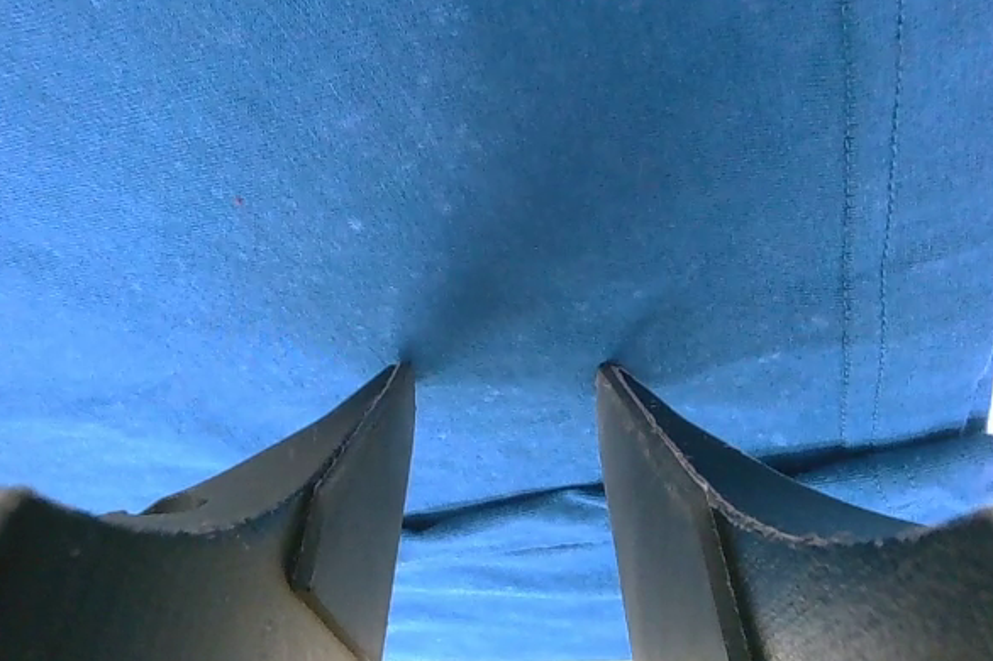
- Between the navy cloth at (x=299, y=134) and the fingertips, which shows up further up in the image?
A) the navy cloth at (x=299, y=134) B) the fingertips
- A
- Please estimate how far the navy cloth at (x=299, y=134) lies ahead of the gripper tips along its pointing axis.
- 0.7 cm.
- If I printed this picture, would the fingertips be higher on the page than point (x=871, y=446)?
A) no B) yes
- B
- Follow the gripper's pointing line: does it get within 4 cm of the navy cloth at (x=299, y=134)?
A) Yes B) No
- B
